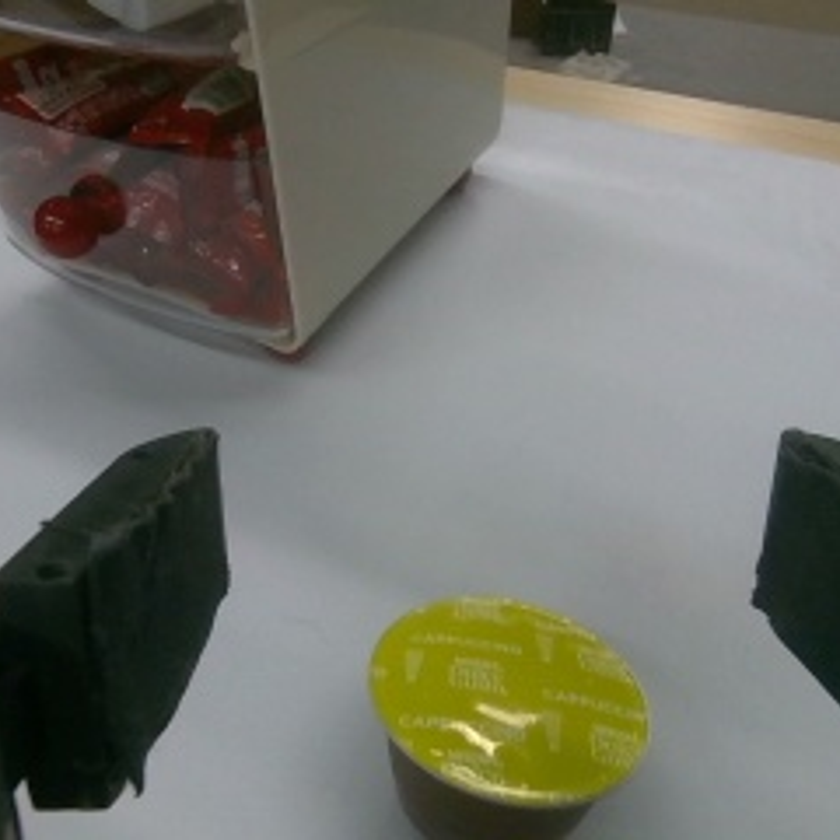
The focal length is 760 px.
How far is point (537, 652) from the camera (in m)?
0.152
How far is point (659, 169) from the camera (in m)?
0.349
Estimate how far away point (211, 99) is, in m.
0.207
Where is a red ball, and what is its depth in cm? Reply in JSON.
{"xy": [64, 225], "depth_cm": 20.9}
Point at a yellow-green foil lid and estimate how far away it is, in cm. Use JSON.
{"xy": [509, 698], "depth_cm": 13.9}
